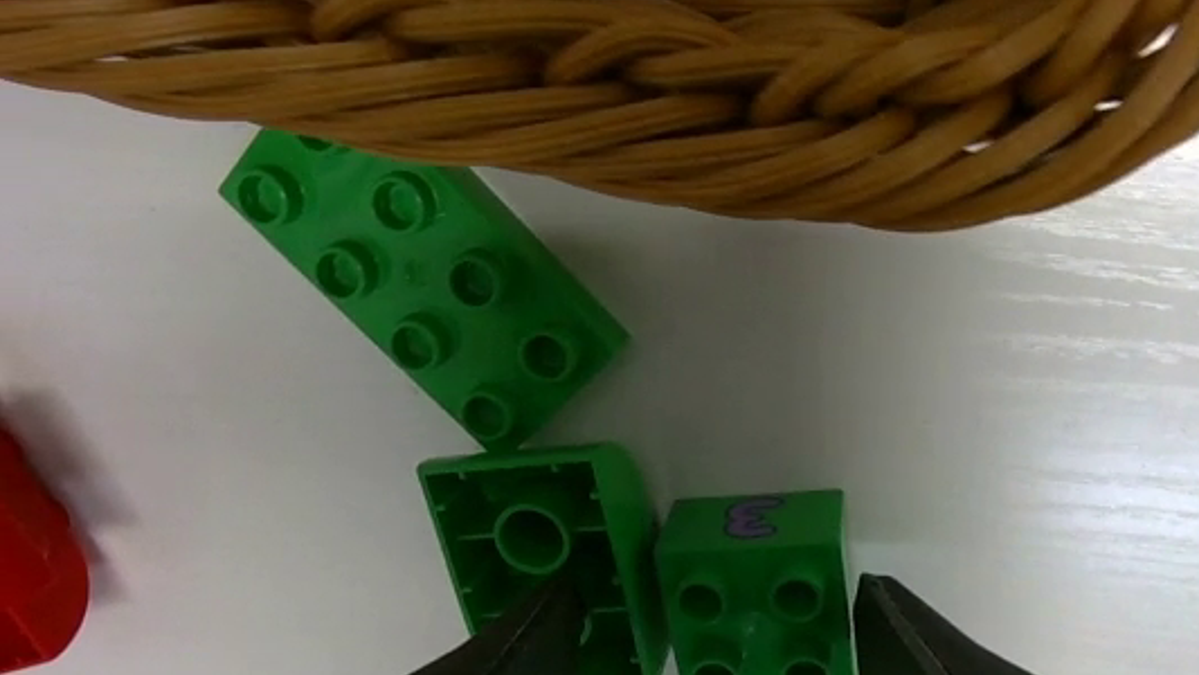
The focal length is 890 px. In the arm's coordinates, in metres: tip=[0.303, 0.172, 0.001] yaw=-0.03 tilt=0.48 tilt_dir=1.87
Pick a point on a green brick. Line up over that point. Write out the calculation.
Green brick: at (532, 511)
Where the gripper would land: (715, 594)
Offset right in the image ~ -0.029 m
Offset up in the image ~ 0.015 m
Image right, in the arm's axes = (cos(yaw), sin(yaw)) = (cos(-0.03), sin(-0.03)) = (1.000, -0.030)
Image up, in the arm's axes = (-sin(yaw), cos(yaw)) = (0.030, 1.000)
Move = offset right * image right + offset up * image up = -0.029 * (1.000, -0.030) + 0.015 * (0.030, 1.000) = (-0.029, 0.016) m
New position = tip + move = (0.303, 0.172) + (-0.029, 0.016) = (0.274, 0.188) m
Length of the move = sqrt((-0.029)**2 + 0.016**2) = 0.033 m
Lined up before the move (within 0.02 m)? 0.033 >= 0.02, so no
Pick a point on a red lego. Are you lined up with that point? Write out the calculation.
Red lego: at (43, 577)
Where the gripper would land: (715, 594)
Offset right in the image ~ -0.130 m
Offset up in the image ~ -0.007 m
Image right, in the arm's axes = (cos(yaw), sin(yaw)) = (cos(-0.03), sin(-0.03)) = (1.000, -0.030)
Image up, in the arm's axes = (-sin(yaw), cos(yaw)) = (0.030, 1.000)
Move = offset right * image right + offset up * image up = -0.130 * (1.000, -0.030) + (-0.007) * (0.030, 1.000) = (-0.130, -0.003) m
New position = tip + move = (0.303, 0.172) + (-0.130, -0.003) = (0.173, 0.169) m
Length of the move = sqrt((-0.130)**2 + (-0.003)**2) = 0.130 m
Lined up (within 0.02 m)? 0.130 >= 0.02, so no
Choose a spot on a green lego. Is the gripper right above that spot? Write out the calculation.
Green lego: at (412, 250)
Where the gripper would land: (715, 594)
Offset right in the image ~ -0.049 m
Offset up in the image ~ 0.056 m
Image right, in the arm's axes = (cos(yaw), sin(yaw)) = (cos(-0.03), sin(-0.03)) = (1.000, -0.030)
Image up, in the arm's axes = (-sin(yaw), cos(yaw)) = (0.030, 1.000)
Move = offset right * image right + offset up * image up = -0.049 * (1.000, -0.030) + 0.056 * (0.030, 1.000) = (-0.047, 0.057) m
New position = tip + move = (0.303, 0.172) + (-0.047, 0.057) = (0.256, 0.229) m
Length of the move = sqrt((-0.047)**2 + 0.057**2) = 0.074 m
Lined up (within 0.02 m)? 0.074 >= 0.02, so no
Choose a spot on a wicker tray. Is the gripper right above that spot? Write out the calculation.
Wicker tray: at (878, 70)
Where the gripper would land: (715, 594)
Offset right in the image ~ 0.023 m
Offset up in the image ~ 0.080 m
Image right, in the arm's axes = (cos(yaw), sin(yaw)) = (cos(-0.03), sin(-0.03)) = (1.000, -0.030)
Image up, in the arm's axes = (-sin(yaw), cos(yaw)) = (0.030, 1.000)
Move = offset right * image right + offset up * image up = 0.023 * (1.000, -0.030) + 0.080 * (0.030, 1.000) = (0.025, 0.079) m
New position = tip + move = (0.303, 0.172) + (0.025, 0.079) = (0.328, 0.251) m
Length of the move = sqrt(0.025**2 + 0.079**2) = 0.083 m
Lined up (within 0.02 m)? 0.083 >= 0.02, so no
